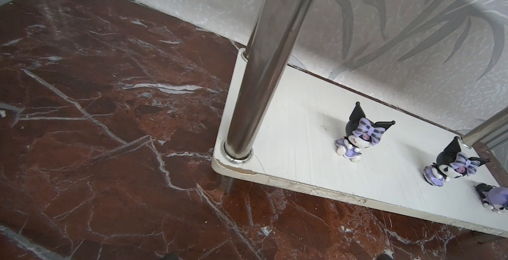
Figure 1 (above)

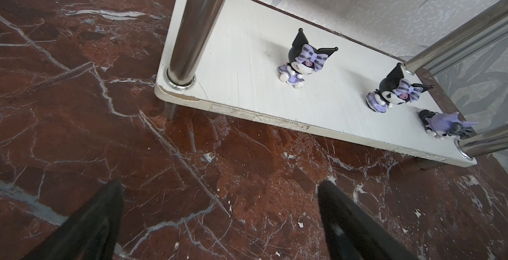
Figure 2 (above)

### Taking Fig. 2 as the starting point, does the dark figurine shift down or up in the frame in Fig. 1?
Down

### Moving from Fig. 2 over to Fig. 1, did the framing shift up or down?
Up

